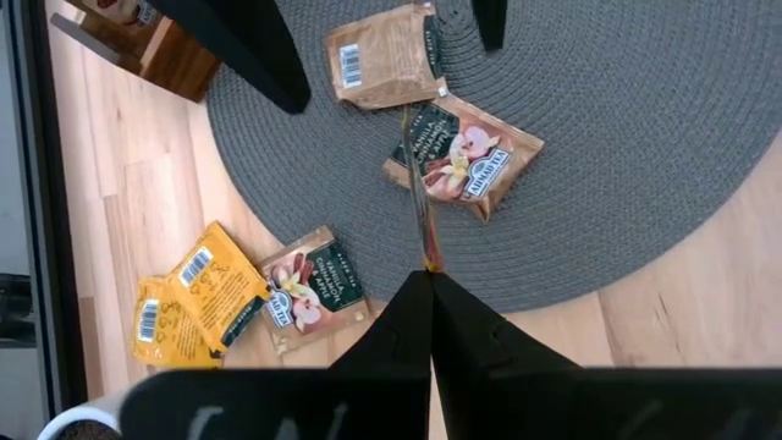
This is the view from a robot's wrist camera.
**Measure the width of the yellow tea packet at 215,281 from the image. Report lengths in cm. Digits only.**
5.9

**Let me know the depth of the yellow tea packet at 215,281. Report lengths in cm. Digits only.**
27.7

